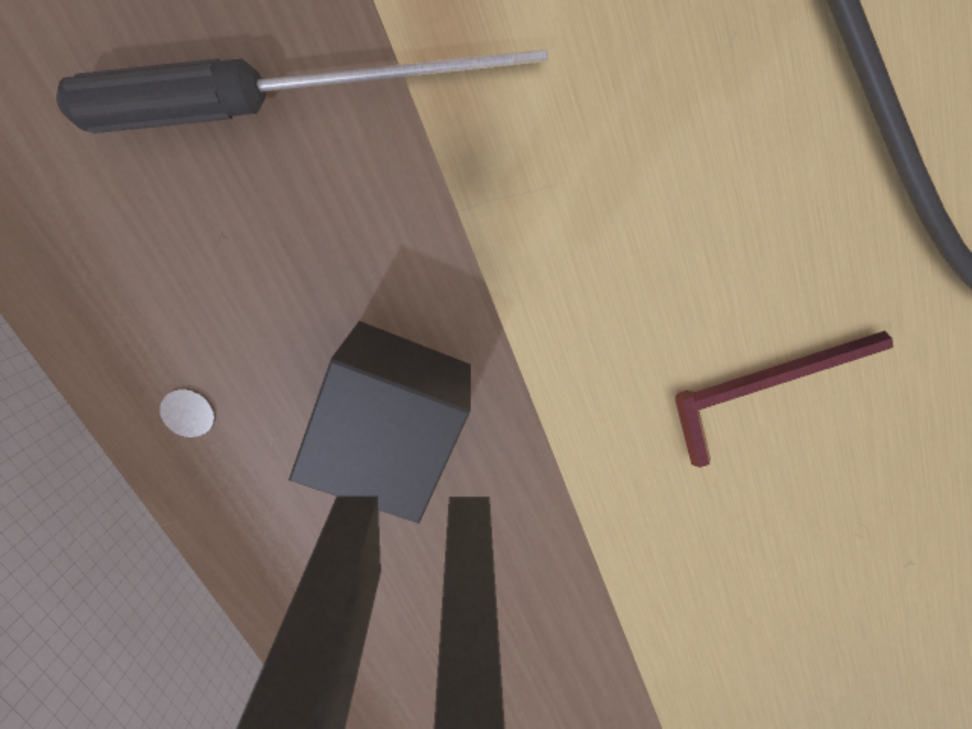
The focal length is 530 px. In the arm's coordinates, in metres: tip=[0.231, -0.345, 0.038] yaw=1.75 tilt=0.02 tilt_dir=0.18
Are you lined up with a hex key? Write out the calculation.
Hex key: at (763, 381)
Spot straight below the gripper: (430, 425)
Error right in the image ≈ 0.116 m
Error up in the image ≈ 0.002 m
Image right, in the arm's axes = (cos(yaw), sin(yaw)) = (cos(1.75), sin(1.75)) = (-0.178, 0.984)
Image up, in the arm's axes = (-sin(yaw), cos(yaw)) = (-0.984, -0.178)
Move = error right * image right + error up * image up = 0.116 * (-0.178, 0.984) + 0.002 * (-0.984, -0.178) = (-0.023, 0.114) m
New position = tip + move = (0.231, -0.345) + (-0.023, 0.114) = (0.208, -0.231) m
Length of the move = sqrt((-0.023)^2 + 0.114^2) = 0.116 m
Lined up (within 0.02 m)? 0.116 >= 0.02, so no
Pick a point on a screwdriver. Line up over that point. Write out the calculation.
Screwdriver: at (217, 88)
Spot straight below the gripper: (430, 425)
Error right in the image ≈ -0.059 m
Error up in the image ≈ 0.090 m
Image right, in the arm's axes = (cos(yaw), sin(yaw)) = (cos(1.75), sin(1.75)) = (-0.178, 0.984)
Image up, in the arm's axes = (-sin(yaw), cos(yaw)) = (-0.984, -0.178)
Move = error right * image right + error up * image up = -0.059 * (-0.178, 0.984) + 0.090 * (-0.984, -0.178) = (-0.078, -0.074) m
New position = tip + move = (0.231, -0.345) + (-0.078, -0.074) = (0.153, -0.419) m
Length of the move = sqrt((-0.078)^2 + (-0.074)^2) = 0.108 m
Lined up before the move (within 0.02 m)? 0.108 >= 0.02, so no
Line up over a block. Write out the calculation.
Block: at (385, 421)
Spot straight below the gripper: (430, 425)
Error right in the image ≈ -0.013 m
Error up in the image ≈ 0.001 m
Image right, in the arm's axes = (cos(yaw), sin(yaw)) = (cos(1.75), sin(1.75)) = (-0.178, 0.984)
Image up, in the arm's axes = (-sin(yaw), cos(yaw)) = (-0.984, -0.178)
Move = error right * image right + error up * image up = -0.013 * (-0.178, 0.984) + 0.001 * (-0.984, -0.178) = (0.001, -0.013) m
New position = tip + move = (0.231, -0.345) + (0.001, -0.013) = (0.232, -0.358) m
Length of the move = sqrt(0.001^2 + (-0.013)^2) = 0.013 m
Lined up before the move (within 0.02 m)? 0.013 < 0.02, so yes
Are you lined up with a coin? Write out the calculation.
Coin: at (187, 412)
Spot straight below the gripper: (430, 425)
Error right in the image ≈ -0.091 m
Error up in the image ≈ -0.016 m, ignoring height (the point only appears above the landing spot because of the viewpoint)
Image right, in the arm's axes = (cos(yaw), sin(yaw)) = (cos(1.75), sin(1.75)) = (-0.178, 0.984)
Image up, in the arm's axes = (-sin(yaw), cos(yaw)) = (-0.984, -0.178)
Move = error right * image right + error up * image up = -0.091 * (-0.178, 0.984) + (-0.016) * (-0.984, -0.178) = (0.032, -0.087) m
New position = tip + move = (0.231, -0.345) + (0.032, -0.087) = (0.263, -0.432) m
Length of the move = sqrt(0.032^2 + (-0.087)^2) = 0.093 m
Lined up (within 0.02 m)? 0.093 >= 0.02, so no
